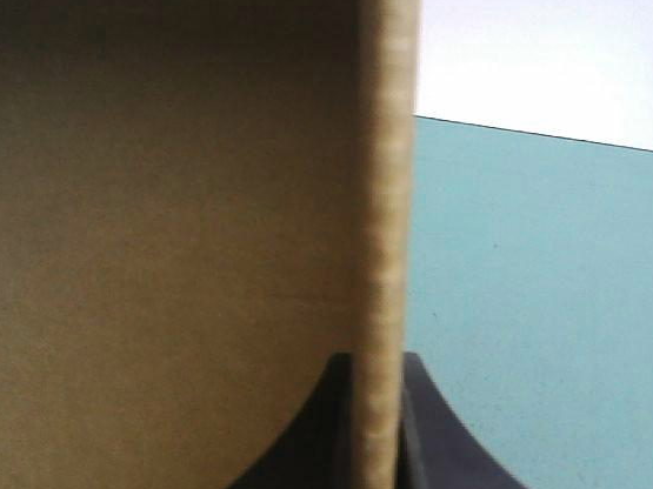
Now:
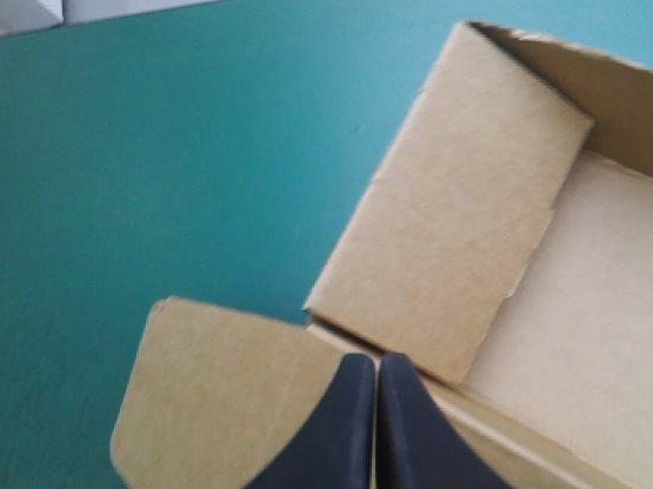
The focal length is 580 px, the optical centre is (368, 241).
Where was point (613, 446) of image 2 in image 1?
out of view
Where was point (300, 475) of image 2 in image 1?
on the gripper
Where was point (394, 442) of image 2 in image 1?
on the gripper
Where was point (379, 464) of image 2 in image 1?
on the gripper
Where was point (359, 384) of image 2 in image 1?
on the gripper
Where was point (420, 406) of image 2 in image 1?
on the gripper
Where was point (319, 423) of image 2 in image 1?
on the gripper
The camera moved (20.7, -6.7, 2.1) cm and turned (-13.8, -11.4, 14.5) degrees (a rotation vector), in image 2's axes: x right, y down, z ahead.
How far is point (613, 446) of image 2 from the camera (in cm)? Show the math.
Same point in image 1: out of view, so can't triangulate
Depth ≈ 33.2 cm
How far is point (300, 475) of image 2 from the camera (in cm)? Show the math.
Same point in image 1: it moves with the camera, so can't triangulate
Depth ≈ 7.5 cm
